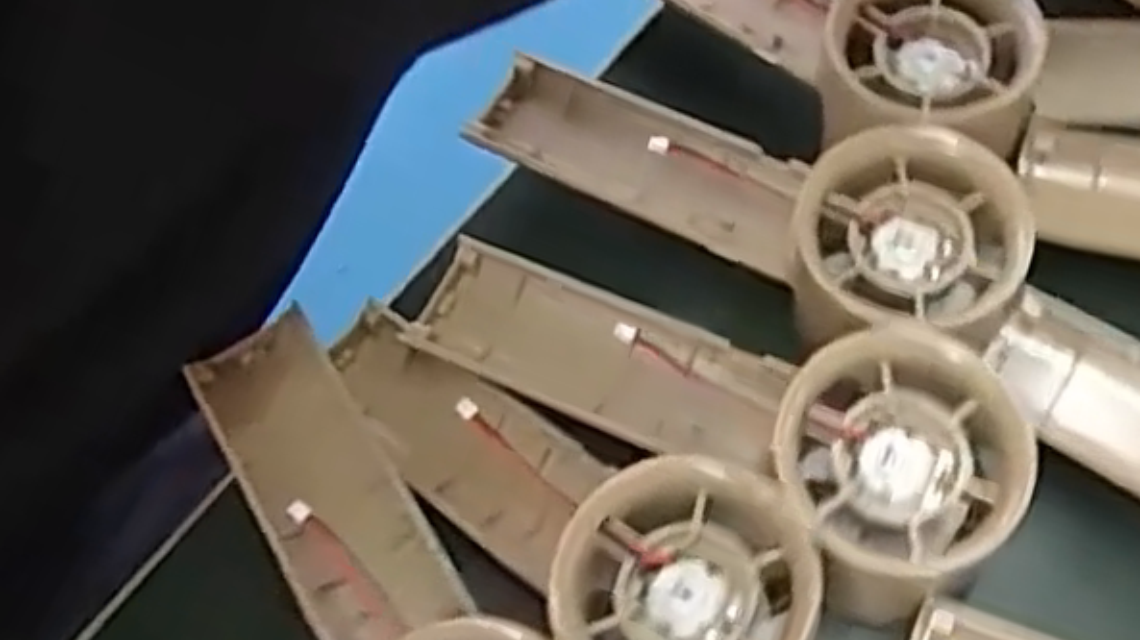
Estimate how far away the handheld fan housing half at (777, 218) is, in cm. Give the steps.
Edge pixels: (467, 136), (1035, 232)
Actual span ≈ 15.3 cm
Apparent span = sqrt((1035 - 467)^2 + (232 - 136)^2) = 576 px
Focal length ≈ 1240 px
Depth = focal length * actual span / apparent span = 1240 * 15.3 / 576 = 32.9 cm
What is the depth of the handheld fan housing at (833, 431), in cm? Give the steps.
Edge pixels: (462, 239), (971, 572)
Actual span ≈ 15.2 cm
Apparent span = sqrt((971 - 462)^2 + (572 - 239)^2) = 608 px
Depth = focal length * actual span / apparent span = 1240 * 15.2 / 608 = 31.0 cm
